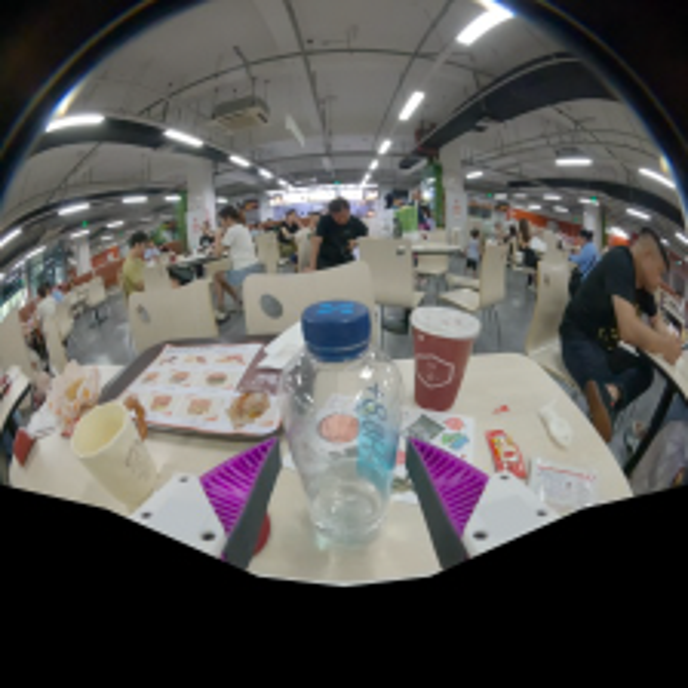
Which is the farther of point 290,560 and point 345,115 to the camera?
point 345,115

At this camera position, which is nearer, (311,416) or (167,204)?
(311,416)

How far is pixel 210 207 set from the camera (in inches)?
220.22

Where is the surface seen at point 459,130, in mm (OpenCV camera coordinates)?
(2181, -4076, 3521)

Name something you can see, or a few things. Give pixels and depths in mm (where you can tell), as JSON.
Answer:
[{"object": "red paper cup", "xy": [443, 354], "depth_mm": 299}, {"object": "pale table", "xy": [492, 394], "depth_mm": 367}, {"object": "pale yellowish cup", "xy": [112, 453]}, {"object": "clear plastic water bottle", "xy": [342, 416]}]

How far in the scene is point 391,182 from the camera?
6.489m

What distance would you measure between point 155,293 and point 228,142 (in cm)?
574.1

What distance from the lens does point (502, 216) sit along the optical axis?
18.882ft

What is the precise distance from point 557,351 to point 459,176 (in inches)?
231.08

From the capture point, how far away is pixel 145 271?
1800 millimetres

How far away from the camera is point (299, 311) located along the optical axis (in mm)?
672

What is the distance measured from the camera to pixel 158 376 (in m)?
0.433

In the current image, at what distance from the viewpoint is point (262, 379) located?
1.386ft

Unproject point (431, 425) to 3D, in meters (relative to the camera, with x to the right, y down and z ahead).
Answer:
(0.111, 0.107, 0.324)

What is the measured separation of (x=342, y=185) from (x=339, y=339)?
7936mm

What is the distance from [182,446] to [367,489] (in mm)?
285

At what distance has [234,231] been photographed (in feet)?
7.481

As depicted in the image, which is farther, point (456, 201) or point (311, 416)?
point (456, 201)
